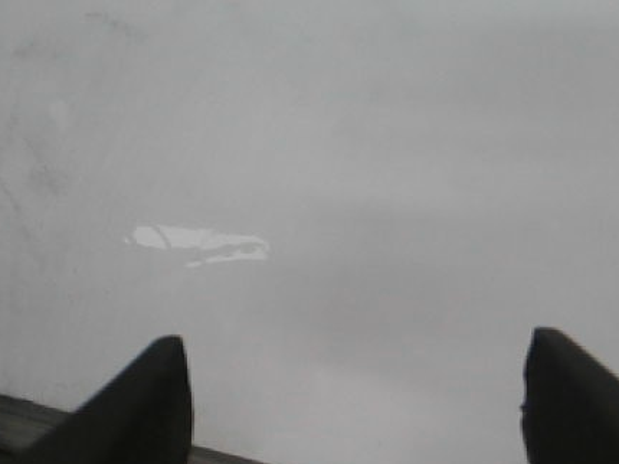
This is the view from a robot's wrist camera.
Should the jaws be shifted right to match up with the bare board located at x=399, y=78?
Yes.
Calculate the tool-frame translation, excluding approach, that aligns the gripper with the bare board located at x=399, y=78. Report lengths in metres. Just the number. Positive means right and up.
0.014, 0.025
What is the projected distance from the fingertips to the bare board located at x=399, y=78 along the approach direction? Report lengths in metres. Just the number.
0.127
